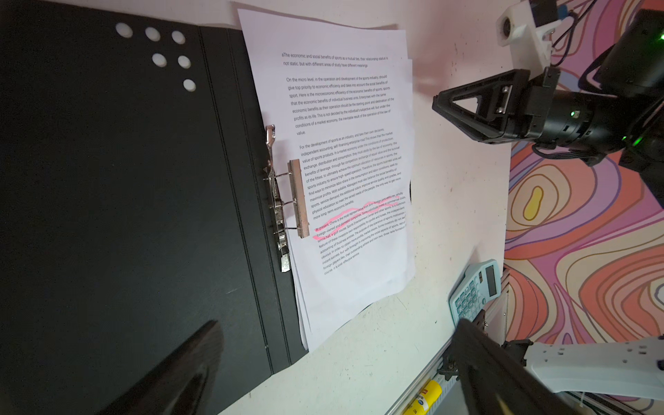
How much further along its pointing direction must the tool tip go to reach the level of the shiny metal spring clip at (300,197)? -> The fingertips would draw even with the shiny metal spring clip at (300,197) after a forward move of 13.2 centimeters.
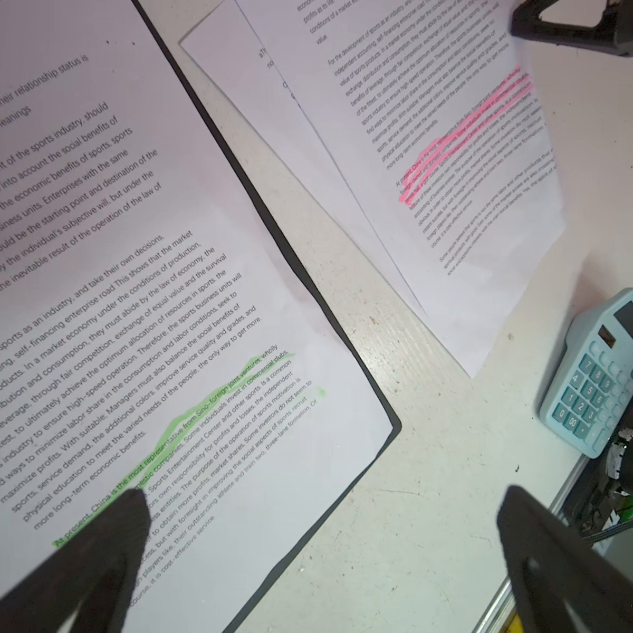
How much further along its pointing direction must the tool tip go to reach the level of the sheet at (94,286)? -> The fingertips would draw even with the sheet at (94,286) after a forward move of 9.9 centimeters.
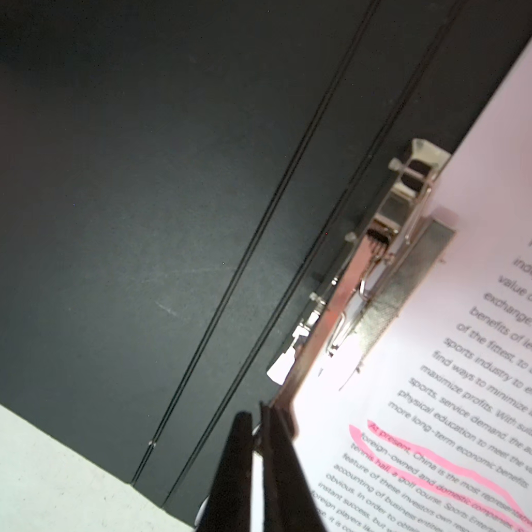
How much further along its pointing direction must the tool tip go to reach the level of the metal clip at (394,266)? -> The fingertips would draw even with the metal clip at (394,266) after a forward move of 3.6 centimeters.
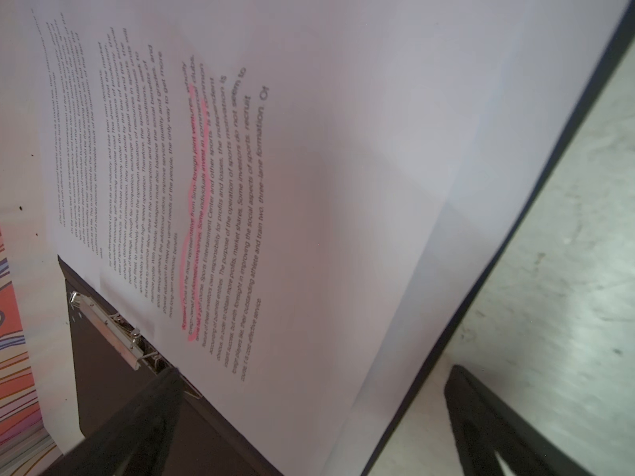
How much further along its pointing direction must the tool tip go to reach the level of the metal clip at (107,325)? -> The fingertips would draw even with the metal clip at (107,325) after a forward move of 8.2 centimeters.
